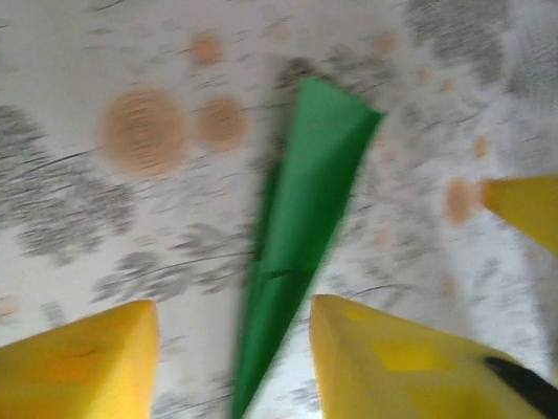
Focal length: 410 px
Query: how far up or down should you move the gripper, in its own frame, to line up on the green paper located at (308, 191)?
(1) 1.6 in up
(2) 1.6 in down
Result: 2
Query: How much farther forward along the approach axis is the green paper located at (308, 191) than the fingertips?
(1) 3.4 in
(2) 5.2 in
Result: 2
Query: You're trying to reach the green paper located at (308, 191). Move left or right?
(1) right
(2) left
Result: 1
